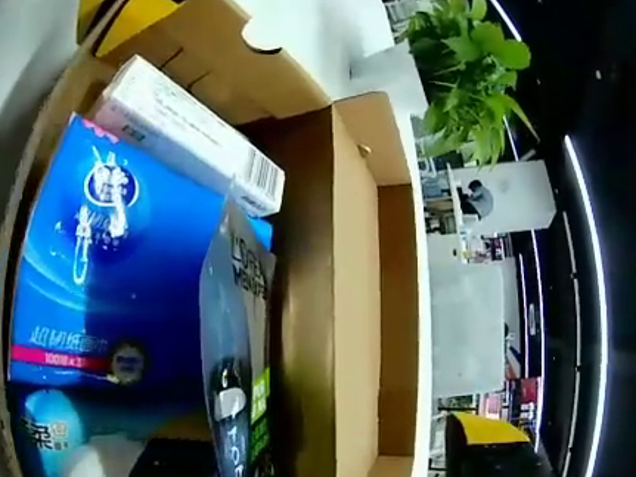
3D dist point column 273, row 234 to point column 387, row 132 (millimeters) ... 135
3D dist point column 276, row 132 to point column 567, row 257 (millimeters) ... 5730
3D dist point column 523, row 141 to point column 322, row 279 (millimeters) ... 6537
nearer of point column 567, row 257 and point column 273, row 234 ... point column 273, row 234
point column 127, row 397 depth value (millimeters) ... 92
viewer distance to point column 387, row 132 (millimeters) ... 250
